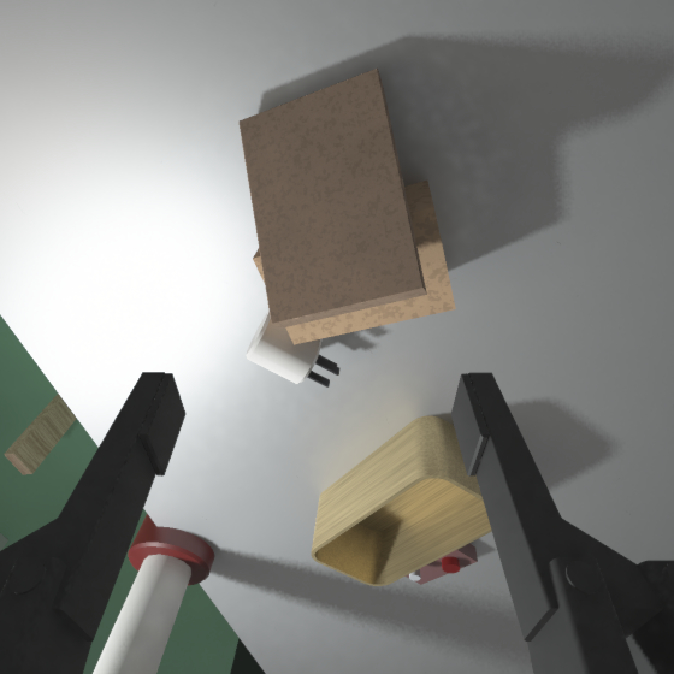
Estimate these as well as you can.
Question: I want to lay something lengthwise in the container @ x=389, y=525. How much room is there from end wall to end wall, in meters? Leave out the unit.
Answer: 0.150

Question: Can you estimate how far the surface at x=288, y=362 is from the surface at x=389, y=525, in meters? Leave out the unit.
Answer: 0.236

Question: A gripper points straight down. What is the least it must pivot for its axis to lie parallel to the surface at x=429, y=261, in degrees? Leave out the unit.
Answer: 90

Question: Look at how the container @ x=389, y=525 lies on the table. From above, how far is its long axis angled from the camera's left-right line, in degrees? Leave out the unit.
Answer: 55

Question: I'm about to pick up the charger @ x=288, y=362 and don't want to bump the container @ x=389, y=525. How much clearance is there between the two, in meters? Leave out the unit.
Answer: 0.081

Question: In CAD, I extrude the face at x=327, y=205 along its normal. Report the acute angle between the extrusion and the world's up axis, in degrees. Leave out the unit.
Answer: 41

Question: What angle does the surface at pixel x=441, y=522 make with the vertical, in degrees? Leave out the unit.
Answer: 0

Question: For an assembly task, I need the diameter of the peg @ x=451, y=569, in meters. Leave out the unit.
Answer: 0.017

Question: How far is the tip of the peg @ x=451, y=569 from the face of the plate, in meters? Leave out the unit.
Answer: 0.008

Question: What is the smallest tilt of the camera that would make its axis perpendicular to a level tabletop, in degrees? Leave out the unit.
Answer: 36

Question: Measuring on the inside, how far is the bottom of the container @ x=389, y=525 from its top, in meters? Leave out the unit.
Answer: 0.050

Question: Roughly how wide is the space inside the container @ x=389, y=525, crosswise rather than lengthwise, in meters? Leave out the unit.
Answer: 0.073

